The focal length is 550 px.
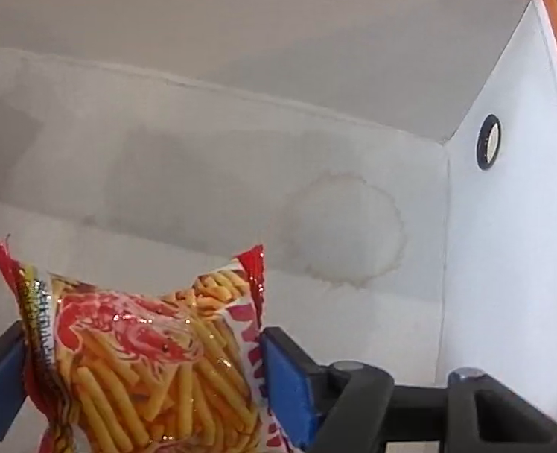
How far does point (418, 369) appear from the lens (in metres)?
0.220

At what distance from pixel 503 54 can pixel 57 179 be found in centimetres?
20.1

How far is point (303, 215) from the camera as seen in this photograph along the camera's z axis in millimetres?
243

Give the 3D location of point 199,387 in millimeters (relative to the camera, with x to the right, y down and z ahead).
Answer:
(-16, 35, 116)

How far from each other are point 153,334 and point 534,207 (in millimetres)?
130

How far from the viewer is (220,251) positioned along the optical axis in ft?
0.755

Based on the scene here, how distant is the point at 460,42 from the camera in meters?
0.214

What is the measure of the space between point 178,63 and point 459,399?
212mm

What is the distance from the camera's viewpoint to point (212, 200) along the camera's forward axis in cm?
24.0

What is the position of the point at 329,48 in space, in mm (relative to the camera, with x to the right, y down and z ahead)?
(24, -75, 231)

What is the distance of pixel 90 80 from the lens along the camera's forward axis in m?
0.258

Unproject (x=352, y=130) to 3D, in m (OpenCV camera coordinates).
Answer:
(0.037, -0.046, 0.266)

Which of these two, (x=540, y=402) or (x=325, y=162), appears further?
(x=325, y=162)

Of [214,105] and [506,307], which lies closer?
[506,307]

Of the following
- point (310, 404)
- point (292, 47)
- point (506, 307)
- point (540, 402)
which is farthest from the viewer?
point (292, 47)

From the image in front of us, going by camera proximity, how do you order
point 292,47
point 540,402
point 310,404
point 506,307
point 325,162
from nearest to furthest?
point 310,404, point 540,402, point 506,307, point 292,47, point 325,162

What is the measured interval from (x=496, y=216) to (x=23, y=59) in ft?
0.778

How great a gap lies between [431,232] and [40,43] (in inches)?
8.32

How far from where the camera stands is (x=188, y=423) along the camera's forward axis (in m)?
0.113

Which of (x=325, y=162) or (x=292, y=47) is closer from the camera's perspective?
(x=292, y=47)

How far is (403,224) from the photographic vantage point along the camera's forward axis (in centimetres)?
24.9

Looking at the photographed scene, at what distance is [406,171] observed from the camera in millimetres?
261

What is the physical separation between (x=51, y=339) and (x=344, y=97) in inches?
7.32
